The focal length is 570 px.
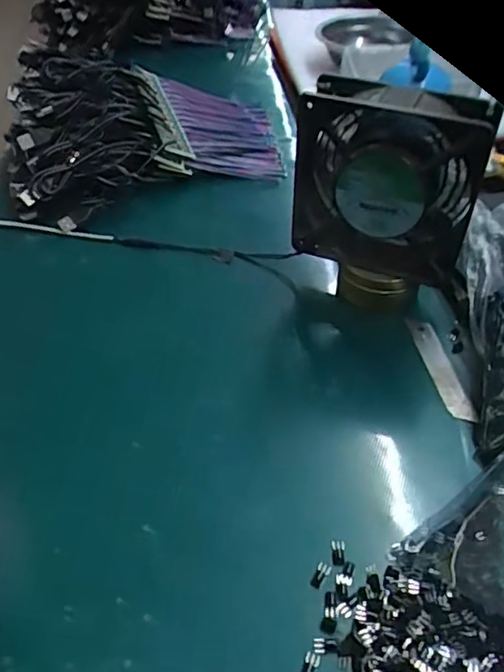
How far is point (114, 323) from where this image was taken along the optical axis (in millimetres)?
561

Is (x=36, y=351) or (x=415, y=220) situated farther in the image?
(x=36, y=351)

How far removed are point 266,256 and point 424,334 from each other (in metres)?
0.143

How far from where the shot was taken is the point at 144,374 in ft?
1.917

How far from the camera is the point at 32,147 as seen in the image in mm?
509

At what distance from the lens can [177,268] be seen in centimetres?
49.9

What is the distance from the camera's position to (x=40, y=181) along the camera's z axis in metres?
0.495

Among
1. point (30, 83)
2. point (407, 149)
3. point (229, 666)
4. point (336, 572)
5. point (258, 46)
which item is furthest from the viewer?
point (258, 46)

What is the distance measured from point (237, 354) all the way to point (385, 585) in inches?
11.17

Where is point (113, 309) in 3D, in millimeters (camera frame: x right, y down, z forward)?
(-134, -26, 549)

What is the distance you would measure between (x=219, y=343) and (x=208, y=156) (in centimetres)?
18.8

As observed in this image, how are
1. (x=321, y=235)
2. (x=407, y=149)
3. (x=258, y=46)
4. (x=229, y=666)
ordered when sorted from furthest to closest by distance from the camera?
(x=258, y=46) → (x=321, y=235) → (x=407, y=149) → (x=229, y=666)

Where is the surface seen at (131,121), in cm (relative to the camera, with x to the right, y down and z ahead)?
(-11.4, -20.3, 54.2)

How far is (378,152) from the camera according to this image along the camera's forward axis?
0.357 meters

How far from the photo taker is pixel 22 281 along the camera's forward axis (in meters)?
0.544

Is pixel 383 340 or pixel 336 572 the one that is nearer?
pixel 336 572

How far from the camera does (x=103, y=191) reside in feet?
1.703

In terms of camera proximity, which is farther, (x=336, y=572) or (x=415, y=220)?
(x=415, y=220)

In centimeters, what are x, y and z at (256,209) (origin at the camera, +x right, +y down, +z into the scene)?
(0.4, -11.9, 53.6)

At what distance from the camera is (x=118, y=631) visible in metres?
0.274

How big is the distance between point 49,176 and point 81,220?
4.5 centimetres

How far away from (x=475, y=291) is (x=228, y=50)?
56.2cm

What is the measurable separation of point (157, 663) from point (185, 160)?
42.7cm
